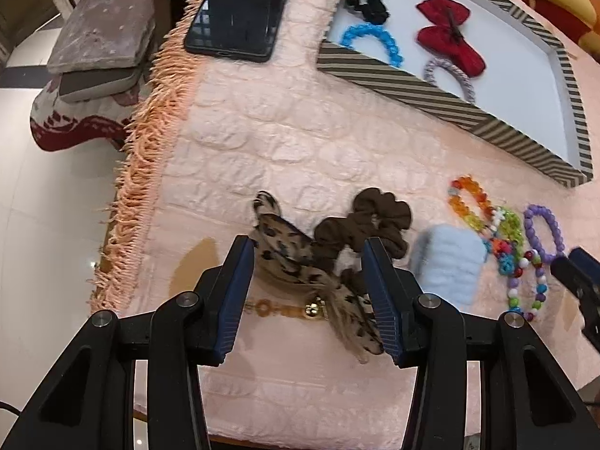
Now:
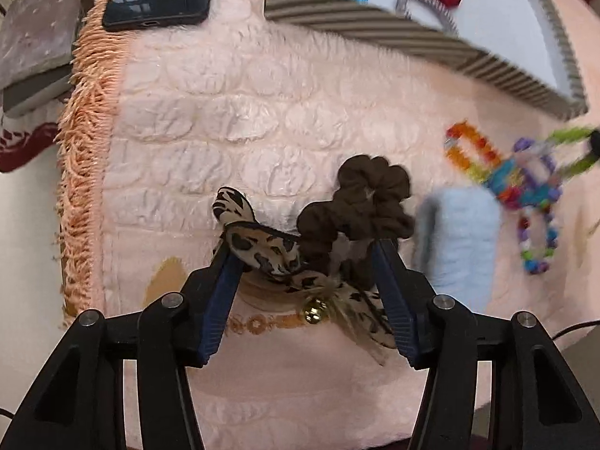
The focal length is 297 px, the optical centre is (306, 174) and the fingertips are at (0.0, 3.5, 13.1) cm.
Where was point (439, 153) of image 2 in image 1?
[442, 199]
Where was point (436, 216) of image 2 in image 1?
[428, 247]
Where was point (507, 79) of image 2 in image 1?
[514, 143]
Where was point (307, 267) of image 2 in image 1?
[315, 265]
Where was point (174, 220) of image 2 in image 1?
[217, 210]
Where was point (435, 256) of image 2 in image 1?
[422, 280]
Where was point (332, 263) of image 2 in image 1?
[336, 269]
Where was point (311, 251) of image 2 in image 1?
[321, 255]
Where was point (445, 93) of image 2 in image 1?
[455, 150]
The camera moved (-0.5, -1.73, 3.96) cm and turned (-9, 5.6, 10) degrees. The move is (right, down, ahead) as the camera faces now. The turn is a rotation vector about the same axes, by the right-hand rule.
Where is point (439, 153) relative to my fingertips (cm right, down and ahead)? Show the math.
In image 1: (442, 199)
Lens distortion: too large to triangulate
Depth ≈ 18.2 cm
Right of the camera ≈ 8.9 cm
Down from the camera ≈ -1.4 cm
From the fingertips = (right, down, depth) − fingertips = (8.9, -1.4, 18.2) − (0.0, 3.5, 13.1) = (8.9, -4.9, 5.1) cm
Is that point where the fingertips would close? no
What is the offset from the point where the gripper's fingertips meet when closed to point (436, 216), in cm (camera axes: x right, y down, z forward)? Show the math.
In image 1: (428, 247)
Lens distortion: small
Without the rotation = (428, 247) rotated by (9, -5.6, -10) degrees = (399, 179)
Shift in x = 399 − 436 = -37 px
Pixels from centre = 399 − 306 = 93 px
Depth = (focal length × move right − pixels from centre × move ahead) ÷ shift = (297 × (-0.5) − 93 × 3.96) ÷ (-37) = (-148.5 − 368.28) ÷ (-37) = -516.78 ÷ (-37) = 14.0 cm
Right of the camera ≈ 6.6 cm
Down from the camera ≈ 2.1 cm
From the fingertips = (right, down, depth) − fingertips = (6.6, 2.1, 14.0) − (0.0, 3.5, 13.1) = (6.6, -1.4, 0.9) cm
Is that point where the fingertips would close? no
